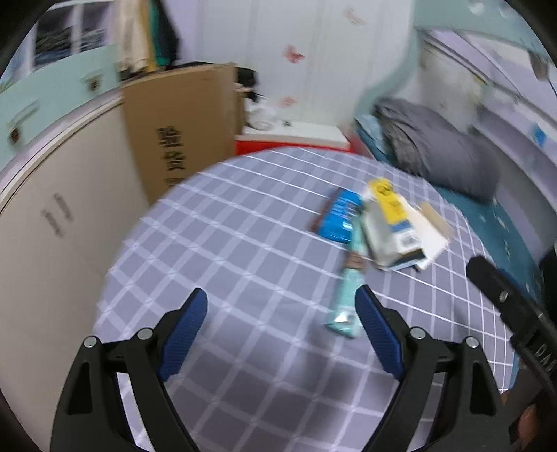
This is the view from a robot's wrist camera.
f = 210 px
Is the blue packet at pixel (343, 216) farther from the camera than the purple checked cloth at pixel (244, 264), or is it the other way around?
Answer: The more distant is the blue packet.
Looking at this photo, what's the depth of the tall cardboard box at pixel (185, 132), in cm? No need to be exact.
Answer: Around 74 centimetres.
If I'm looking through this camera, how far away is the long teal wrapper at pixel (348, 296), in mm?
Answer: Roughly 182 millimetres from the viewpoint.
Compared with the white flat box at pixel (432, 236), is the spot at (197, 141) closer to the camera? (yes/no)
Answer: no
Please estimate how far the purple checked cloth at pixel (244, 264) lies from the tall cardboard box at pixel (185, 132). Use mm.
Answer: Straight line: 774 millimetres.
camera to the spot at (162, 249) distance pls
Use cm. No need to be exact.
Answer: The spot at (162, 249) sits about 21 centimetres away.
